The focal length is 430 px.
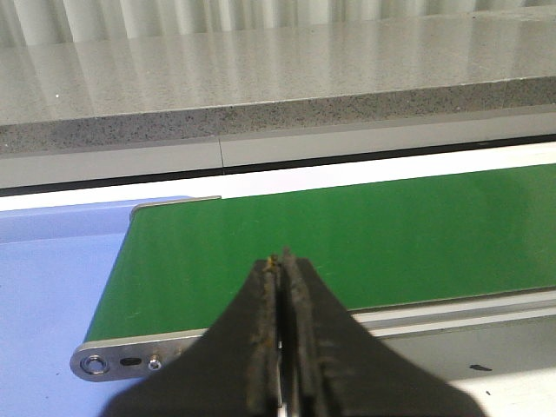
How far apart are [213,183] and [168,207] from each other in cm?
18.1

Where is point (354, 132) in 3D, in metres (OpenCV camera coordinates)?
(0.098, -0.076, 0.557)

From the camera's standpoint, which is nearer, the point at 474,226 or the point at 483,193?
the point at 474,226

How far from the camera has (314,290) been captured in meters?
0.09

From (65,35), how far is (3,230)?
2.478ft

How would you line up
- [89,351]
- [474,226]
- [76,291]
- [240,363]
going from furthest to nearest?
[76,291], [474,226], [89,351], [240,363]

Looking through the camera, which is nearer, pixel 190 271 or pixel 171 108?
pixel 190 271

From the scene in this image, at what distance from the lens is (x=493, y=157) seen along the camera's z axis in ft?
1.81

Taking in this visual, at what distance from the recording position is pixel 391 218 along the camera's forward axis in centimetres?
32.6

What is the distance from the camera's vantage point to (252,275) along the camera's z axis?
10.1 cm

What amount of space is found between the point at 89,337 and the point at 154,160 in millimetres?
337

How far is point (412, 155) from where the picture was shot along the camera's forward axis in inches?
22.89

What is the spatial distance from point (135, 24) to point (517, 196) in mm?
953

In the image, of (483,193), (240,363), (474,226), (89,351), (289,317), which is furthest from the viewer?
(483,193)

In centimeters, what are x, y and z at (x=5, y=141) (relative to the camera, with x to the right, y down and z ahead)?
(-32.6, -6.0, 51.7)

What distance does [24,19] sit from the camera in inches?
39.25

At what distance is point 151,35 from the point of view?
1040 millimetres

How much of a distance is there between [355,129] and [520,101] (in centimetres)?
21.4

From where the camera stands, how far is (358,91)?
537mm

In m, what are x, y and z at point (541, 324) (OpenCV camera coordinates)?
(0.164, 0.083, 0.269)

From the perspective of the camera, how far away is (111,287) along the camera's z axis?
278 mm

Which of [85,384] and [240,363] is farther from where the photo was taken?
[85,384]

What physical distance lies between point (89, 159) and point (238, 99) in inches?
7.95
